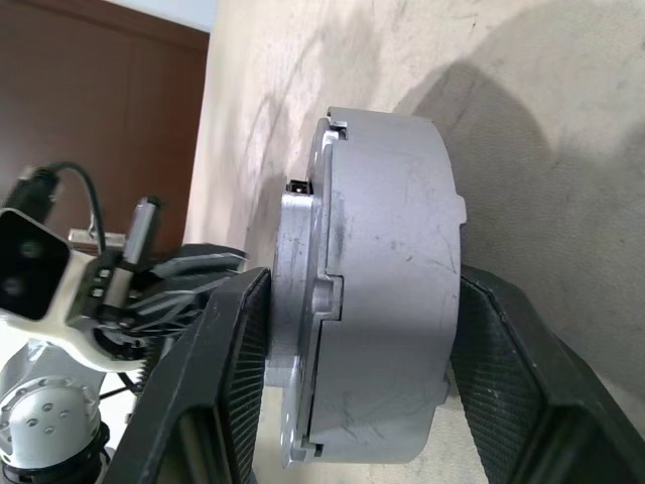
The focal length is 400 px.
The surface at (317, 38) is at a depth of 22.0 cm.
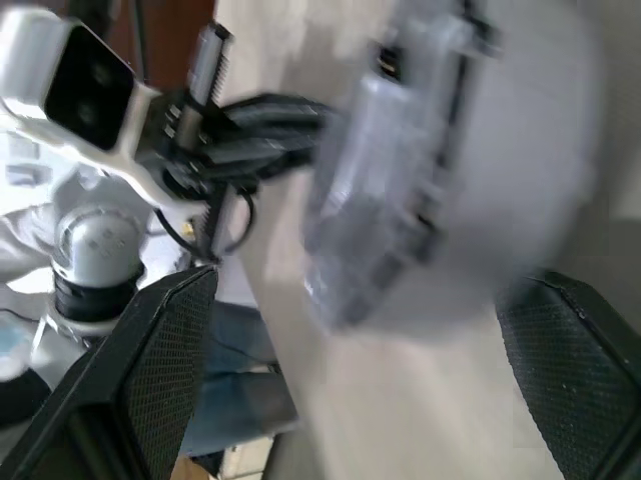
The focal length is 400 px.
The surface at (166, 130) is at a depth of 17.5 cm.
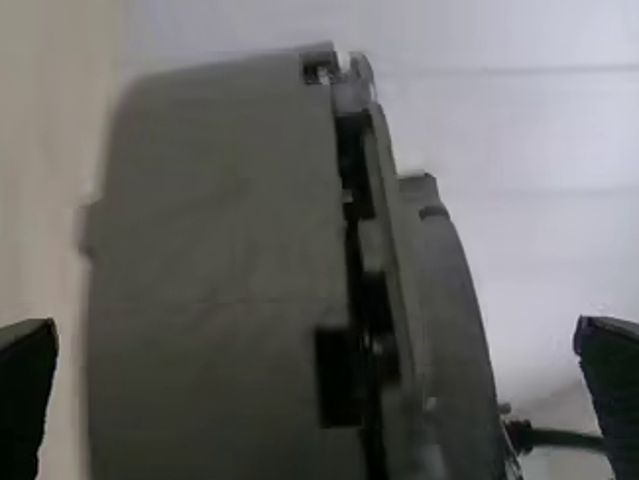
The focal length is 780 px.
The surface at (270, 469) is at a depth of 7.4 cm.
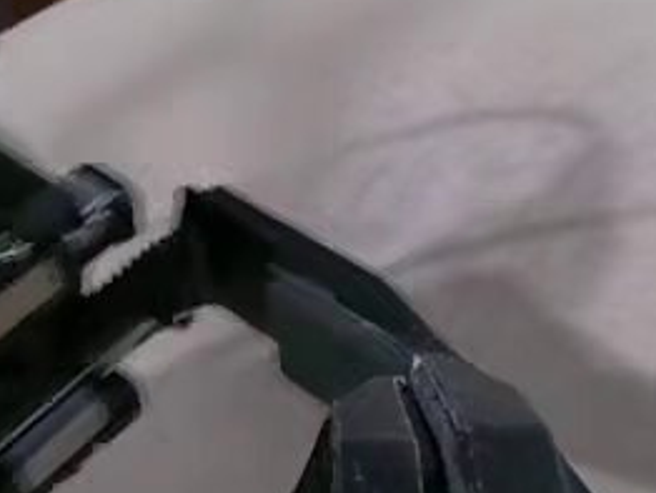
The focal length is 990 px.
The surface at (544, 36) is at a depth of 34.1 cm.
